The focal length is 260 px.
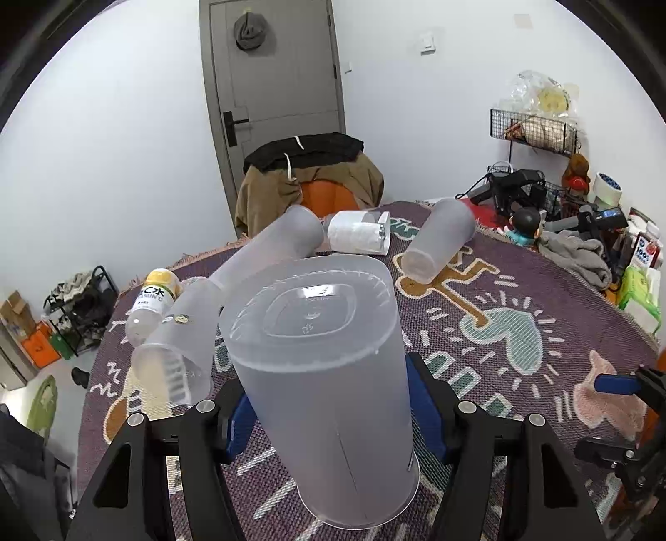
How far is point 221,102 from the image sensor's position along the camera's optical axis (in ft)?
3.67

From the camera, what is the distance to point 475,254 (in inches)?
15.49

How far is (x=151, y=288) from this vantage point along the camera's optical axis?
0.976 ft

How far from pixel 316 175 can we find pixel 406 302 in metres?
0.84

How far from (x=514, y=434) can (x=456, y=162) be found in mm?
1125

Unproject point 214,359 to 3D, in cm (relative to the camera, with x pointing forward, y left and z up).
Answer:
(26.8, 14.0, -8.2)

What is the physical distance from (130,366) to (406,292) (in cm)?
39.6

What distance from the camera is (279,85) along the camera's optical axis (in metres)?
1.20

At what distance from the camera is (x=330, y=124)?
1498mm

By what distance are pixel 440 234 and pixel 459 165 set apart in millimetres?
799

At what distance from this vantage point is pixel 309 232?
39.1cm

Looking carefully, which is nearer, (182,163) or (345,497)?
(345,497)

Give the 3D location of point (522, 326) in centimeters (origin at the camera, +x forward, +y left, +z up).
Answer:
(25.3, -23.1, -4.6)

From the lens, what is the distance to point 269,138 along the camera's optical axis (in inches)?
54.54

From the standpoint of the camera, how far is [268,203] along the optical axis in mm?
945

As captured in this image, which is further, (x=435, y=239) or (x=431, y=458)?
(x=435, y=239)
